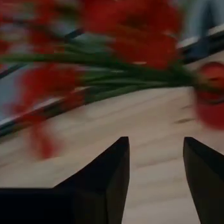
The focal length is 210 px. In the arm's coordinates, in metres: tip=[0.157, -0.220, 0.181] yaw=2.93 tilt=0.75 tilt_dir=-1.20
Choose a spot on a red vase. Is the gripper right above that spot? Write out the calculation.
Red vase: pixel (220, 101)
Spot straight below the gripper: (212, 155)
Gap right in the picture ~ 0.020 m
Gap up in the picture ~ 0.060 m
Picture right, in the arm's axes = (cos(yaw), sin(yaw)) = (cos(2.93), sin(2.93)) = (-0.978, 0.210)
Picture up, in the arm's axes = (-sin(yaw), cos(yaw)) = (-0.210, -0.978)
Move = gap right * picture right + gap up * picture up = 0.020 * (-0.978, 0.210) + 0.060 * (-0.210, -0.978) = (-0.032, -0.054) m
New position = tip + move = (0.157, -0.220) + (-0.032, -0.054) = (0.125, -0.274) m
Distance to move = sqrt((-0.032)**2 + (-0.054)**2) = 0.063 m
Lined up (within 0.02 m)? 0.063 >= 0.02, so no
